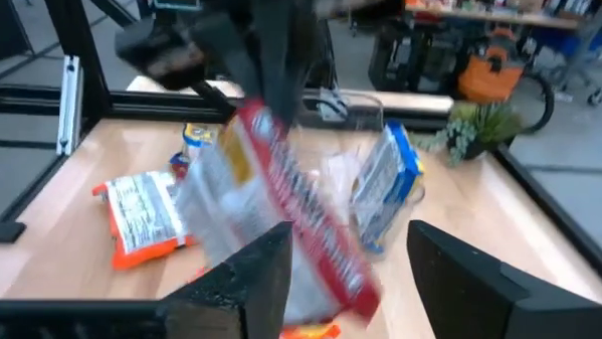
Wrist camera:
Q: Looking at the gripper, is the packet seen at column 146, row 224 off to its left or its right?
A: left
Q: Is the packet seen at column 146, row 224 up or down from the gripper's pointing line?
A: down
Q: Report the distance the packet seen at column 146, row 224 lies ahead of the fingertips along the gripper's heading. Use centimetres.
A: around 22.1 centimeters
